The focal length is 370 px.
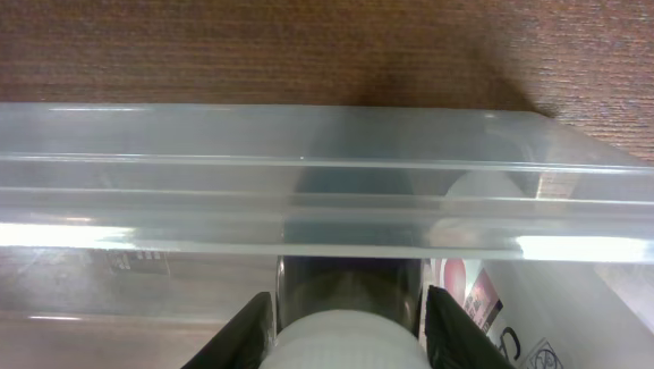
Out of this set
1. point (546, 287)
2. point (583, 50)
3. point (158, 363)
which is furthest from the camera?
point (158, 363)

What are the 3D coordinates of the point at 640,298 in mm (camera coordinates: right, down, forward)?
(143, 52, 164)

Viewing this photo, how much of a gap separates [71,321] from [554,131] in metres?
0.248

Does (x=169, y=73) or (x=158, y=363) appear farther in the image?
(x=158, y=363)

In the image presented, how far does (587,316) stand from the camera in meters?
0.073

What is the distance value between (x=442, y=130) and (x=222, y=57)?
0.084 metres

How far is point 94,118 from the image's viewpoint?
0.461ft

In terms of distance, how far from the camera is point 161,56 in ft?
0.447

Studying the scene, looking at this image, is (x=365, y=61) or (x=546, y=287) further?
(x=365, y=61)

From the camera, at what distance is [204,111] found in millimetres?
142

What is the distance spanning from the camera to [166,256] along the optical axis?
17.6 cm

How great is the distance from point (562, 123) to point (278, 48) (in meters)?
0.111

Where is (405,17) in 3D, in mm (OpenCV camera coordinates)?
(27, -58, 125)

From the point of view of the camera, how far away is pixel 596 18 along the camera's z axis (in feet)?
0.399

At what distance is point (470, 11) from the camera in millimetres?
123

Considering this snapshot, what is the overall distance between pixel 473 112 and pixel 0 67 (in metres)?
0.181

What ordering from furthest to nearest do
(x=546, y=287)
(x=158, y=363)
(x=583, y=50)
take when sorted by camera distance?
(x=158, y=363)
(x=583, y=50)
(x=546, y=287)

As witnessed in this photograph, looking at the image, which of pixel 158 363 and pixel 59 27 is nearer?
pixel 59 27

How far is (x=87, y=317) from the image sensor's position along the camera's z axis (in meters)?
0.197

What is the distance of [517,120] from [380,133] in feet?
0.174

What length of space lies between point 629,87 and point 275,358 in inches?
5.98

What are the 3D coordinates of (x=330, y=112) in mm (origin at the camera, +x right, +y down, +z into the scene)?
(1, -27, 138)

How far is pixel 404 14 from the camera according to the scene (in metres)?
0.125
